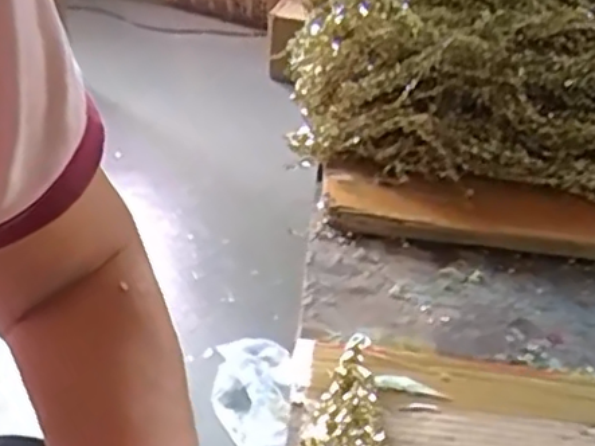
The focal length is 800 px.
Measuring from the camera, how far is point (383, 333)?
499 millimetres

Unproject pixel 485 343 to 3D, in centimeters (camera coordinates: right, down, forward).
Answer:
(11.8, 7.6, 49.6)

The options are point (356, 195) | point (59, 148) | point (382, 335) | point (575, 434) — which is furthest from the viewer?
point (356, 195)

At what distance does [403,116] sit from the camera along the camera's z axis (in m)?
0.63

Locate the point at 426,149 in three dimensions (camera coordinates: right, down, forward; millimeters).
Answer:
(103, -58, 634)

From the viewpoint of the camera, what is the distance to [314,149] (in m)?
0.67

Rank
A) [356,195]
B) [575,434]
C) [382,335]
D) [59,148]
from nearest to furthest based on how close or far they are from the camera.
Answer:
[59,148]
[575,434]
[382,335]
[356,195]

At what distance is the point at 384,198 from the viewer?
611 millimetres

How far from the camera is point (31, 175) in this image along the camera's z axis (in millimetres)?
302

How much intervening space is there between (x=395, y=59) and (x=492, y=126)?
9.4 cm

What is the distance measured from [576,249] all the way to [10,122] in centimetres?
43.5

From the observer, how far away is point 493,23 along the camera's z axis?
631 millimetres

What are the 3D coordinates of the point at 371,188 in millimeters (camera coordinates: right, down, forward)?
(58, -26, 618)

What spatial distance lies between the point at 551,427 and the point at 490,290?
0.13 m

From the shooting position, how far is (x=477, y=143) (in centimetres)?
63.4

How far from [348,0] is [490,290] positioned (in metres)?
0.29

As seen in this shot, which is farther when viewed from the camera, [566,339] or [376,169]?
[376,169]

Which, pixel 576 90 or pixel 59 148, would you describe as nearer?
pixel 59 148

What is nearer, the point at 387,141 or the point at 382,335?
the point at 382,335

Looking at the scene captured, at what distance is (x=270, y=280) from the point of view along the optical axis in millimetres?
1648

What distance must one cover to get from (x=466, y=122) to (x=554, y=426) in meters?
0.28

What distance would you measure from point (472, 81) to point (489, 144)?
5.2 centimetres

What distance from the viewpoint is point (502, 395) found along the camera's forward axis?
44.6 centimetres
